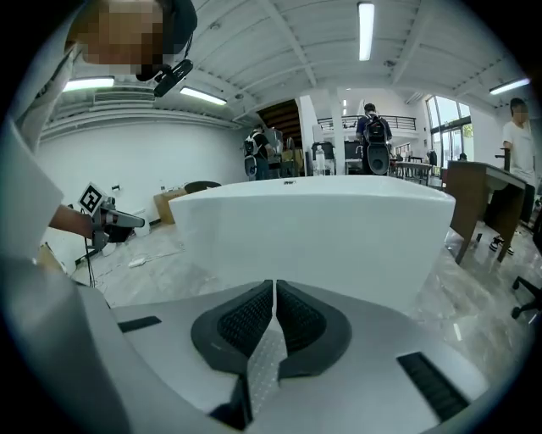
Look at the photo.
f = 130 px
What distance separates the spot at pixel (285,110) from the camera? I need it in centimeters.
327.3
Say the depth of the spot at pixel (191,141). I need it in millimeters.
3044
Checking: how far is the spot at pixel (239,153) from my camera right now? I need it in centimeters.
470.6
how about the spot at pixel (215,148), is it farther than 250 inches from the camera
nope
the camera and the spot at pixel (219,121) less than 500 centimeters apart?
yep
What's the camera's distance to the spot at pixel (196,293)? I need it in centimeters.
69.1
